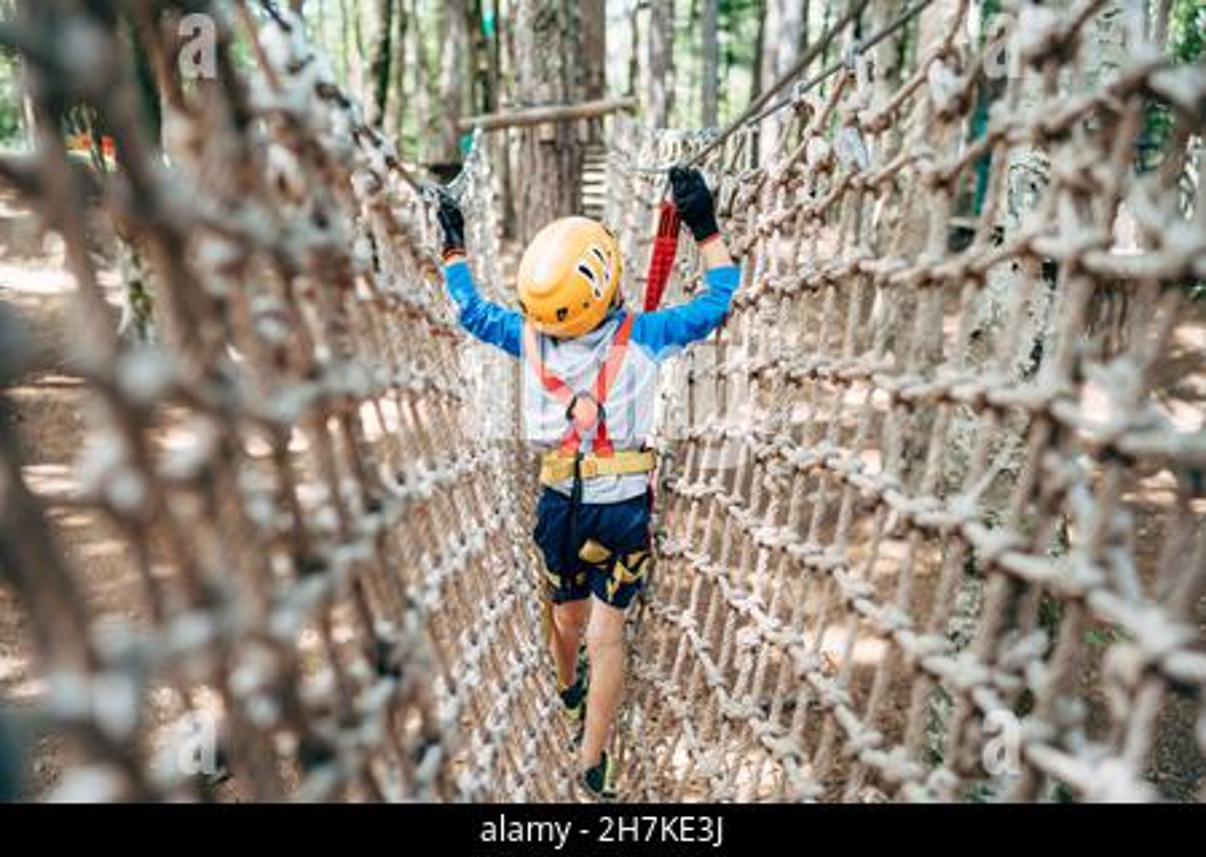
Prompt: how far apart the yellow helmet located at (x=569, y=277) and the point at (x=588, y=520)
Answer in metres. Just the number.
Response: 0.55

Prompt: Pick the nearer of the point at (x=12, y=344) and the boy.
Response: point at (x=12, y=344)

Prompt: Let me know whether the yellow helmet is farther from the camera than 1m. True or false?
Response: True.

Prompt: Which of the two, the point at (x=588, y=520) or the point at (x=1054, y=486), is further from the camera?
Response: point at (x=588, y=520)

